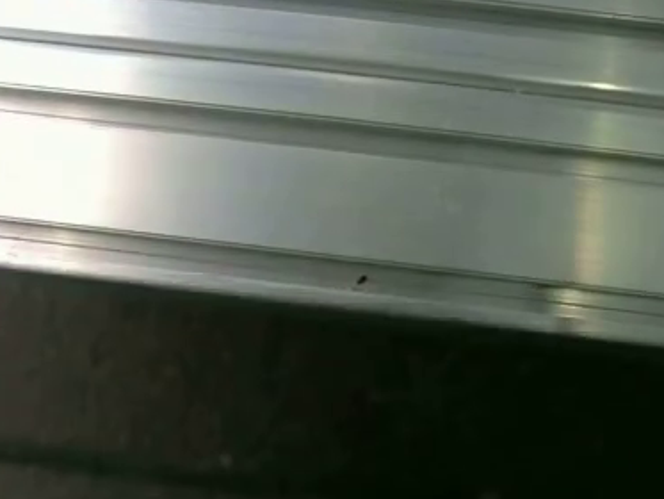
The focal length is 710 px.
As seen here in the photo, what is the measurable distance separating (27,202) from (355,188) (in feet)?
0.326

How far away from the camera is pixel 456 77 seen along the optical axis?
214mm

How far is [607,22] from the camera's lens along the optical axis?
8.44 inches

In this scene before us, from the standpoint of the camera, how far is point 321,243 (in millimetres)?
211

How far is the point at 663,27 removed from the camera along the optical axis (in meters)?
0.214

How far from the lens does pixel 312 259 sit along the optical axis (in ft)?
0.691

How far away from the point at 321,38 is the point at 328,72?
0.033ft

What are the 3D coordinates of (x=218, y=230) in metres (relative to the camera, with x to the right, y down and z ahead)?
(-0.034, -0.005, 0.211)

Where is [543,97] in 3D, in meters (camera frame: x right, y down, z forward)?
(0.062, -0.045, 0.215)

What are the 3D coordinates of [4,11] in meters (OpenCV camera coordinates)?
(-0.098, -0.071, 0.208)

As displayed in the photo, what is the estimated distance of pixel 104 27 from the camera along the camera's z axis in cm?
20.9

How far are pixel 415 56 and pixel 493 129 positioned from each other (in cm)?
3.2

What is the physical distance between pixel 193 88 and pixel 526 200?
0.343 ft

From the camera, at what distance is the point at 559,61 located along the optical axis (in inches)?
8.48

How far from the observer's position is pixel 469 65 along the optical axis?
214 millimetres

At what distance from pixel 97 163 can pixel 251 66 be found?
5.5 cm

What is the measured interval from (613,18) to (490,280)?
8.4 centimetres

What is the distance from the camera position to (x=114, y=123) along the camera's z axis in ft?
0.689
